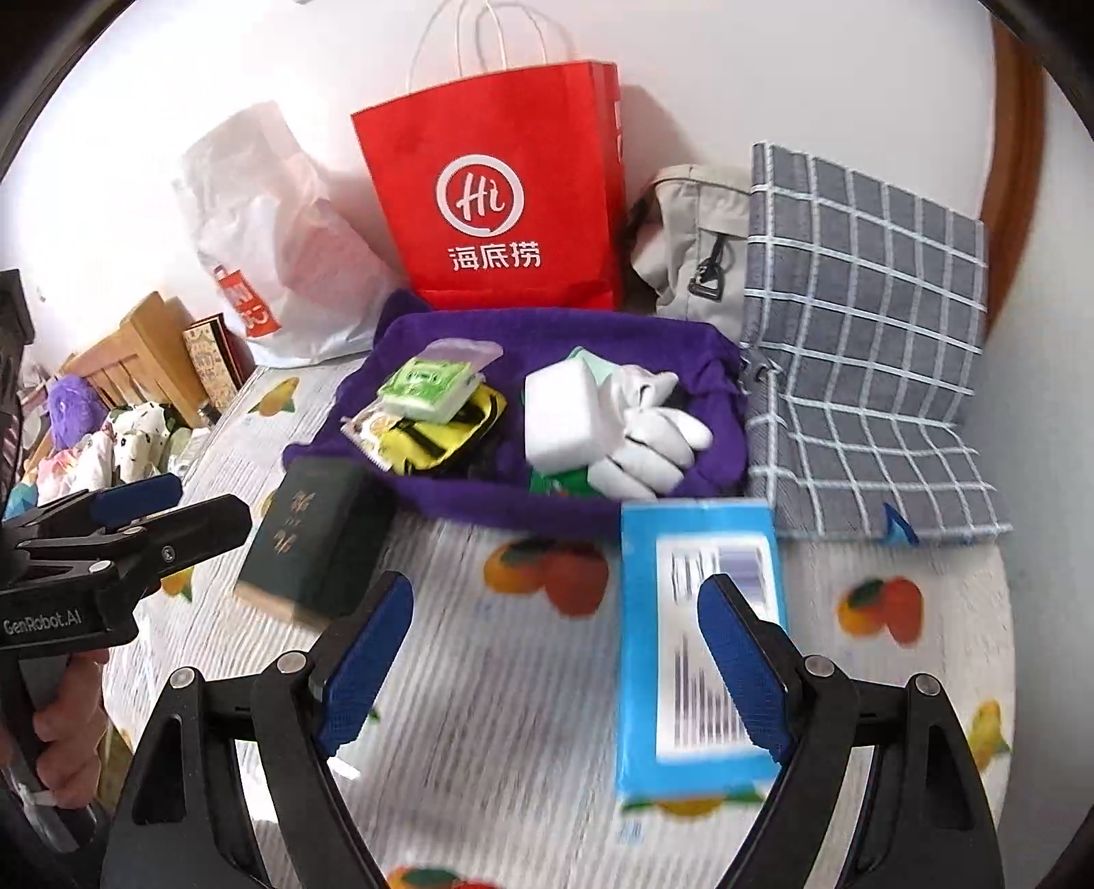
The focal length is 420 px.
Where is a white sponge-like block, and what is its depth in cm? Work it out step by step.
Position in the image: (567, 430)
Edges: (525, 434), (598, 402)
Apparent span = √((598 − 525)² + (434 − 402)²) = 80 px
Actual span ≈ 5.6 cm
Depth = focal length × actual span / apparent span = 420 × 5.6 / 80 = 29.4 cm
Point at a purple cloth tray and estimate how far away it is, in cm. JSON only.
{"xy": [537, 338], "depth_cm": 39.8}
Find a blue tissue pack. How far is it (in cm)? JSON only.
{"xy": [685, 745], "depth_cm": 15.5}
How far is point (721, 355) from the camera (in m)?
0.330
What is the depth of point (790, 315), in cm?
27.7
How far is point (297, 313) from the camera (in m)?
0.366
